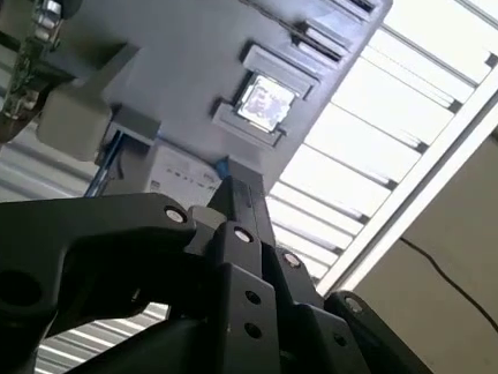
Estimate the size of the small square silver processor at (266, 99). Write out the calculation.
True size ~ 3.4 cm
Edge pixels: (254, 123), (277, 82)
Size in pixels = sqrt((277 - 254)**2 + (123 - 82)**2) = 47 px
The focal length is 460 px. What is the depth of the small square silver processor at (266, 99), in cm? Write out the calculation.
Depth = focal length * true size / size in pixels = 460 * 3.4 / 47 = 33.3 cm
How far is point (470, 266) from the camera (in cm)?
143.4
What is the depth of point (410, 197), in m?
0.400
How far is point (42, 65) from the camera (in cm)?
33.3
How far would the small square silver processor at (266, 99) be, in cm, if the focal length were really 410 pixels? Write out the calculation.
Depth = focal length * true size / size in pixels = 410 * 3.4 / 47 = 29.7 cm
